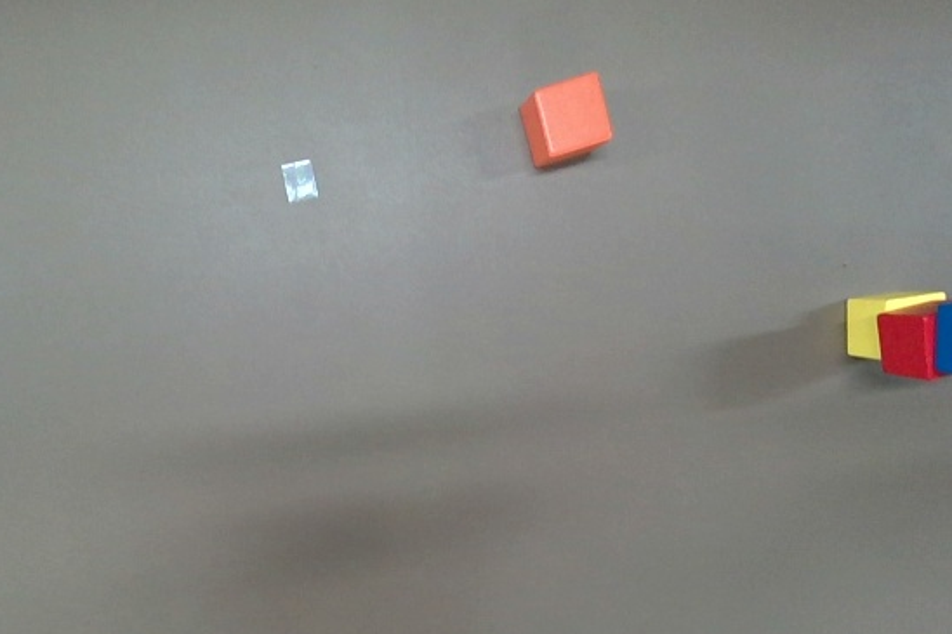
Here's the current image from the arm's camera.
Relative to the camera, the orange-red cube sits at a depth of 492 mm.
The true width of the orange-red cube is 62 mm.
